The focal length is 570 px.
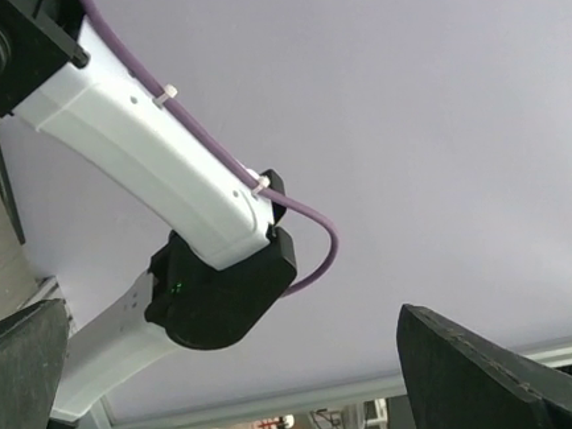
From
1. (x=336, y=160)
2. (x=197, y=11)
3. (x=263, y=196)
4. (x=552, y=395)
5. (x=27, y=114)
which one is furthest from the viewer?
(x=336, y=160)

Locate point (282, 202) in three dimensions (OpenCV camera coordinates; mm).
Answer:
(-4, -9, 425)

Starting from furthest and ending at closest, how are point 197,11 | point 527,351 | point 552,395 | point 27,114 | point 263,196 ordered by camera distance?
point 527,351 > point 197,11 > point 263,196 > point 27,114 > point 552,395

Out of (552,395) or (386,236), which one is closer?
(552,395)

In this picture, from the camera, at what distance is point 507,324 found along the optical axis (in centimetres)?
89.3

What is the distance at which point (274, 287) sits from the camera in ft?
1.296

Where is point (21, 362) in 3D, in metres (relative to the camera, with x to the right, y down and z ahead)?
(-0.053, 0.030, 0.110)

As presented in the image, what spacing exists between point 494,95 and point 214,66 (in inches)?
14.95

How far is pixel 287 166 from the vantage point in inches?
32.56

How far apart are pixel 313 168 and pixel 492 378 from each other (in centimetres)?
73.8

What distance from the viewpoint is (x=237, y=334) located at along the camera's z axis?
1.402ft

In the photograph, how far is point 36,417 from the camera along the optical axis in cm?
12.0

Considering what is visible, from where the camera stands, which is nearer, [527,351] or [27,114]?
[27,114]

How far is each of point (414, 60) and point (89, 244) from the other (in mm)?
545

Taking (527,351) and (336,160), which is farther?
(527,351)

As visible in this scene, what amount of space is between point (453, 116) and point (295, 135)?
21.7 centimetres

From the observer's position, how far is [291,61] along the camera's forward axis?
2.557 feet

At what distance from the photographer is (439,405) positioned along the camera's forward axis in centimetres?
11.7

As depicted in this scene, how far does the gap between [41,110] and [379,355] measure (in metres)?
0.733

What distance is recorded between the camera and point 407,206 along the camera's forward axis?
2.766 ft

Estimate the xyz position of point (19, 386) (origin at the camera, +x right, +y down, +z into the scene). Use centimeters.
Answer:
(-5.4, 3.4, 10.9)

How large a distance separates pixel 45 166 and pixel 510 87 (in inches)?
26.16

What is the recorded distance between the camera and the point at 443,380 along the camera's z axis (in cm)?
11.4
